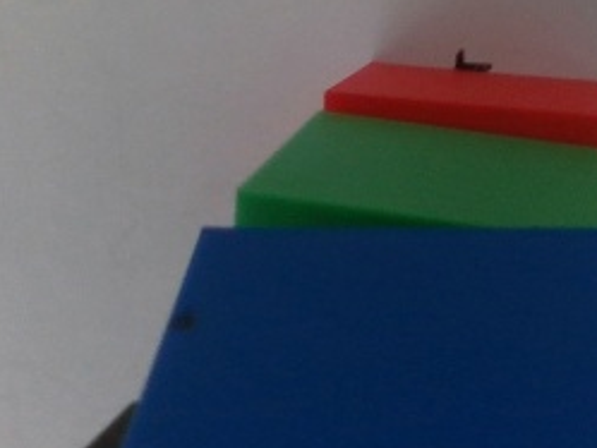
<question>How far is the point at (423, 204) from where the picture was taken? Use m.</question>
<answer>0.14 meters</answer>
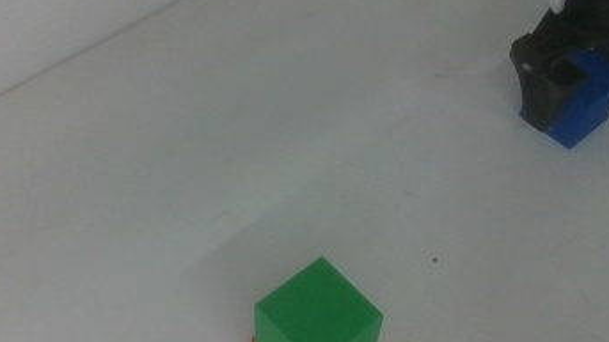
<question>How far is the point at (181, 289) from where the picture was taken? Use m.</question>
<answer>0.56 meters</answer>
